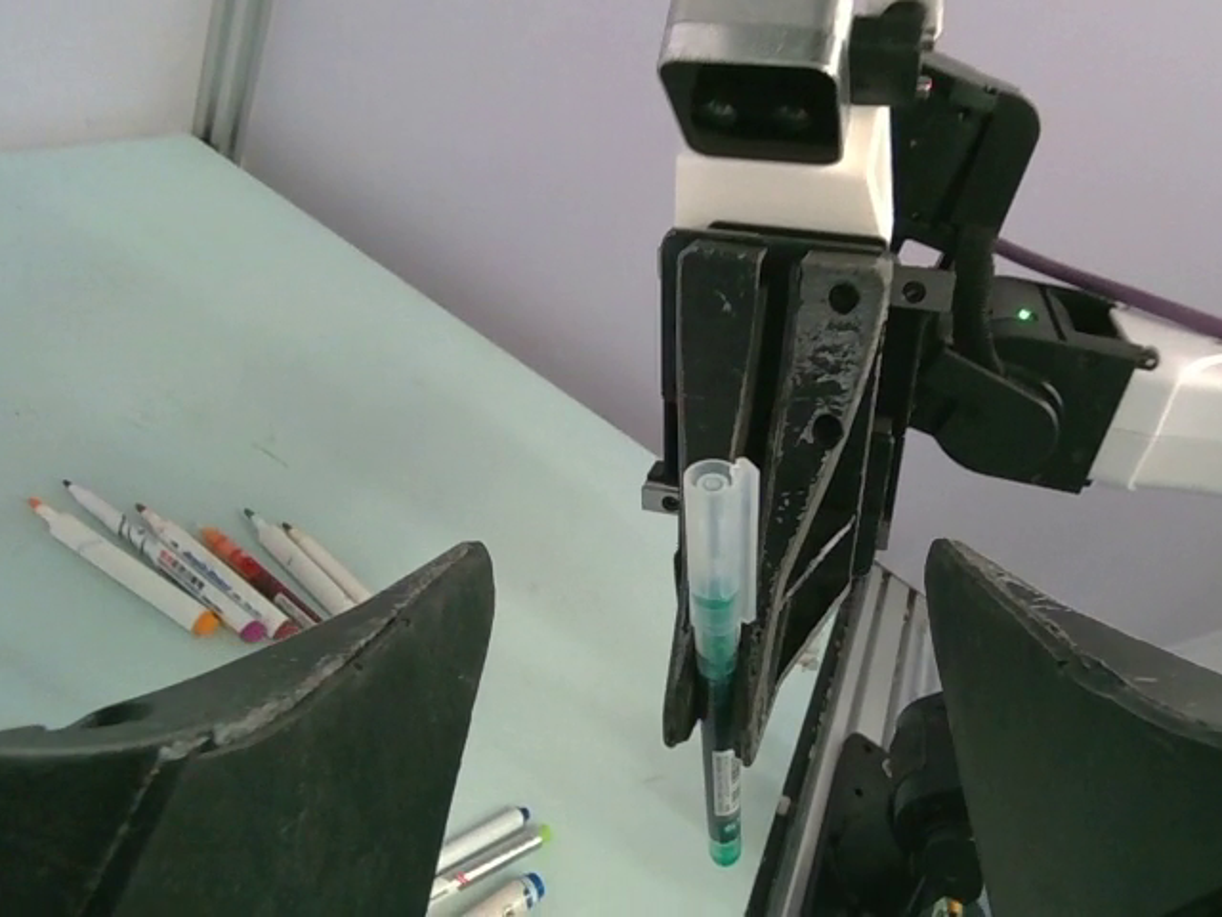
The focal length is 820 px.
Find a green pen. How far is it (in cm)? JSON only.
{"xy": [720, 482], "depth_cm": 16.5}
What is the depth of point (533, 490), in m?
0.610
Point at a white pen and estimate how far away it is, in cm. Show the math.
Pixel: (119, 564)
Edges: (29, 503), (213, 629)
Apparent span = √((213 − 29)² + (629 − 503)²) = 223 px
Physical span ≈ 11.2 cm
Distance = focal length × physical span / apparent span = 820 × 11.2 / 223 = 41.2 cm
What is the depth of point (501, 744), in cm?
45.0
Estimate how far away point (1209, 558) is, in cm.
67.3
